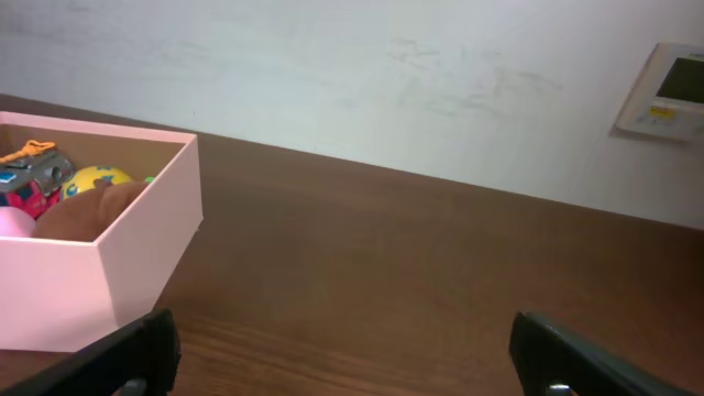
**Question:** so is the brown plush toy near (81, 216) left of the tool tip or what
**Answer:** yes

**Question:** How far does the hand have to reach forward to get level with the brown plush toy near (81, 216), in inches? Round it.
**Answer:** Around 7 in to go.

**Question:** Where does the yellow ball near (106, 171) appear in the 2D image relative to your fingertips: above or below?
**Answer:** In the 2D image, the yellow ball near (106, 171) is above the fingertips.

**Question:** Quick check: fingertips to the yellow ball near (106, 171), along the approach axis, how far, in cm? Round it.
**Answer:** Around 25 cm to go.

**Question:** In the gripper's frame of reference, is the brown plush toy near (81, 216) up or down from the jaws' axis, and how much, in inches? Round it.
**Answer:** Shift 2 in down.

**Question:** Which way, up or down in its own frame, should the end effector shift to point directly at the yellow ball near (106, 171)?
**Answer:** Move the gripper down.

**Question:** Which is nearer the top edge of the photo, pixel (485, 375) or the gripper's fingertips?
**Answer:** The gripper's fingertips are nearer the top of the photo than pixel (485, 375).

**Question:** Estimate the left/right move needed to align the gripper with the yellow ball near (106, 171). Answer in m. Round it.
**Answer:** 0.24 m left.

